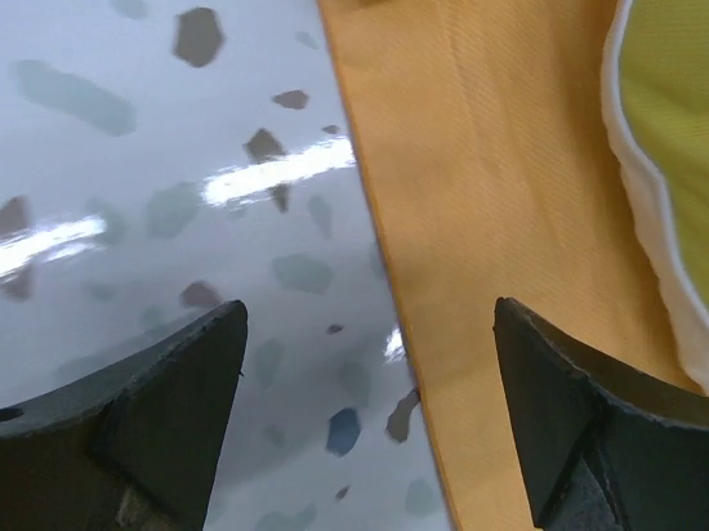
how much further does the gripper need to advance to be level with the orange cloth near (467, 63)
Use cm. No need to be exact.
roughly 9 cm
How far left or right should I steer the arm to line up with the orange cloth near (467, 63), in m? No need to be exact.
0.03 m right
